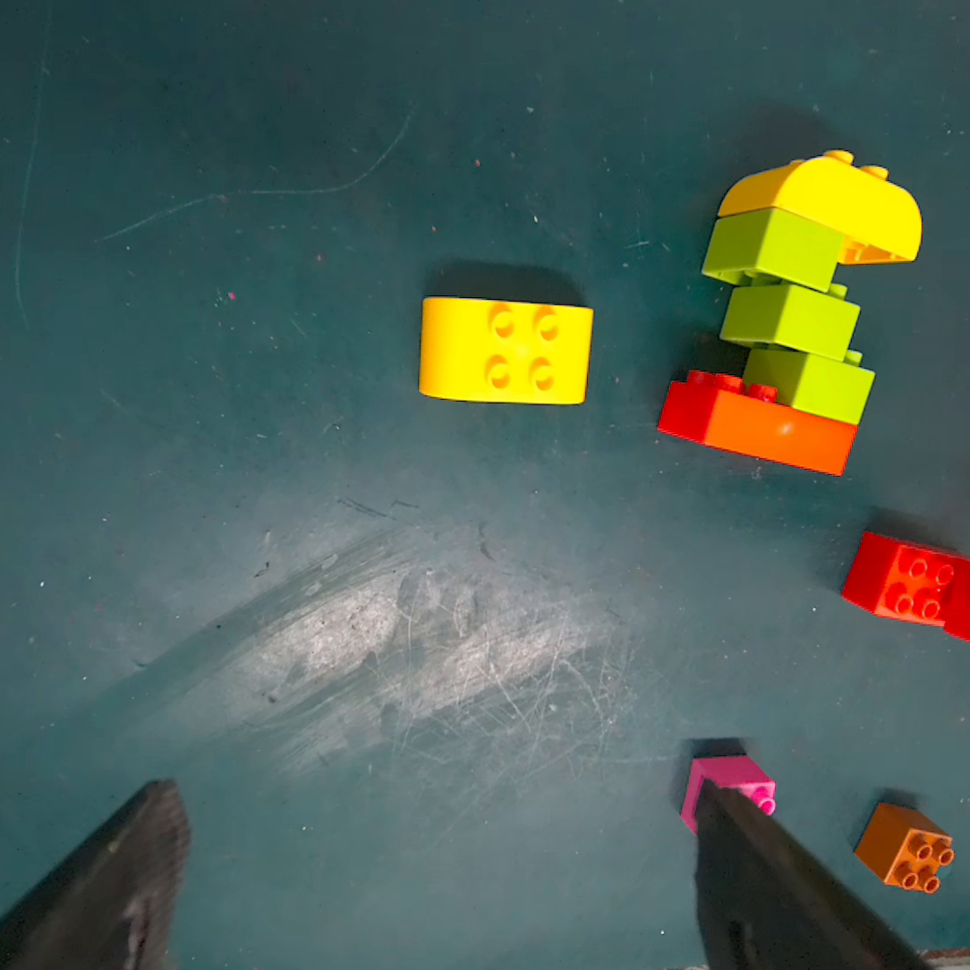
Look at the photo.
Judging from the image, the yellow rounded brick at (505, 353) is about 6 cm long.
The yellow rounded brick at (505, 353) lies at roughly 21 cm from the camera.
